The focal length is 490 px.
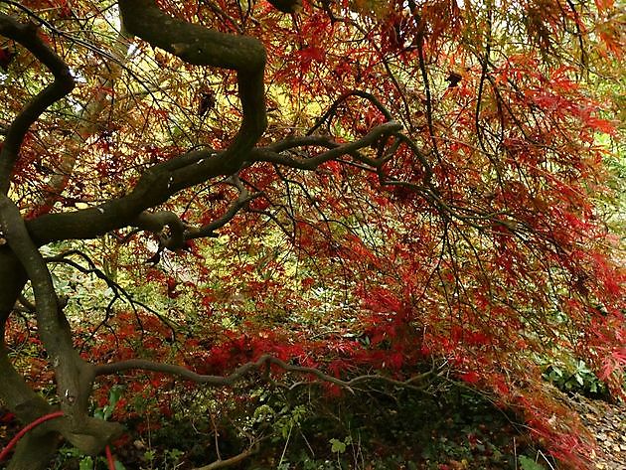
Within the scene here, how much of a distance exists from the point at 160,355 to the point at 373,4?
104 inches

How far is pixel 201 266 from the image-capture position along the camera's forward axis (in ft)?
11.9

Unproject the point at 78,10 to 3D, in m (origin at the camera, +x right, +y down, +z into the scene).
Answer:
(-1.43, -1.37, 3.00)

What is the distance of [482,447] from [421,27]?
10.2 ft

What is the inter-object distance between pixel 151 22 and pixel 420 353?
9.85 feet

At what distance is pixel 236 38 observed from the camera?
1030mm

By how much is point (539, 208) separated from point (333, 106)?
40.9 inches

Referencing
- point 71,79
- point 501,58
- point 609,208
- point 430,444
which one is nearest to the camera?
point 71,79

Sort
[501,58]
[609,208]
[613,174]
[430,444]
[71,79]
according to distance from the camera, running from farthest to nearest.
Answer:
[609,208] > [430,444] > [613,174] > [501,58] > [71,79]

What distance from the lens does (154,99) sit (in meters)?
2.71

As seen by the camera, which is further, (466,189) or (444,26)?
(466,189)

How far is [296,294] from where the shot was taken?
471cm

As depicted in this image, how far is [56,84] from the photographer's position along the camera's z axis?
1.44 meters

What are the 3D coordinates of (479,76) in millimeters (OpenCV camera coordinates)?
(853, -814, 2520)

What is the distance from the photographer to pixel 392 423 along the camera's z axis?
3834 mm

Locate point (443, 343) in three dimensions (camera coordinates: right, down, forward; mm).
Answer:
(799, 662, 3006)

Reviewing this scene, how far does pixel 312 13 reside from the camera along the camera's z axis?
7.61ft

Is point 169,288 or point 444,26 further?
point 169,288

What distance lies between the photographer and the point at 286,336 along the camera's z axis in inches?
132

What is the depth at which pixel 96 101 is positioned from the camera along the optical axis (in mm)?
3646

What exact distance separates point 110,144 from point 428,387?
2.76 metres

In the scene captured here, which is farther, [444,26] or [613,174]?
[613,174]

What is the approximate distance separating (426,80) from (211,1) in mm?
1120
